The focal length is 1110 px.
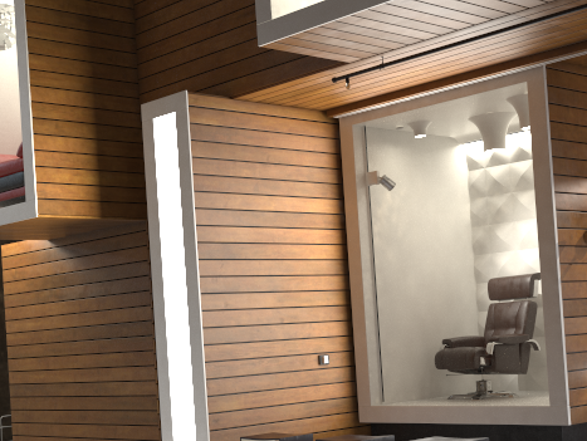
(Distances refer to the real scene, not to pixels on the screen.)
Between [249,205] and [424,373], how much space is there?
2.44 meters

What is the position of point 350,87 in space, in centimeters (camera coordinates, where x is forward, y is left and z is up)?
(839, -41, 97)

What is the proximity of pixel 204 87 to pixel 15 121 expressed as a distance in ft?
7.72

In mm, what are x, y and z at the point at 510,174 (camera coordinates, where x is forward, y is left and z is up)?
(10764, -2026, 423)

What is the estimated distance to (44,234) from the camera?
34.0ft

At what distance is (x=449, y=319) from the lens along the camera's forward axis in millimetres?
10601

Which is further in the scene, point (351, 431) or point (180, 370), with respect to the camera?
point (351, 431)

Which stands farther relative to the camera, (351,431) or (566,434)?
(351,431)

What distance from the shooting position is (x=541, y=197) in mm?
8608

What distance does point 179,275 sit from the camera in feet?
28.8

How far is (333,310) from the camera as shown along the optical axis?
9.72 meters

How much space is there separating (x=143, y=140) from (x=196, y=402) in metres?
2.20

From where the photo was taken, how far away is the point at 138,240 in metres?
9.92

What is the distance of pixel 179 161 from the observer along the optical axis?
347 inches

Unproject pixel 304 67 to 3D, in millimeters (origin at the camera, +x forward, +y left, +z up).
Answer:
(8579, -78, 1149)

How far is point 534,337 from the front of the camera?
34.5 feet

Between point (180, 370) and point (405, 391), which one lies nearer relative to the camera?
point (180, 370)

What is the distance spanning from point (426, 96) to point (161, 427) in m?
3.47

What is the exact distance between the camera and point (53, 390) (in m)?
10.8

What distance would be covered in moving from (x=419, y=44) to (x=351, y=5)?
40.5 inches

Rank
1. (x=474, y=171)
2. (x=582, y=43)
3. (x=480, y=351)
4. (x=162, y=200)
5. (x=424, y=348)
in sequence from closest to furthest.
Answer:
(x=582, y=43) → (x=162, y=200) → (x=480, y=351) → (x=424, y=348) → (x=474, y=171)

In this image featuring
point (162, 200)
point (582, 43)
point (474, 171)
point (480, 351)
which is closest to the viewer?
point (582, 43)

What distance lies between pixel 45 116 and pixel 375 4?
3.44m
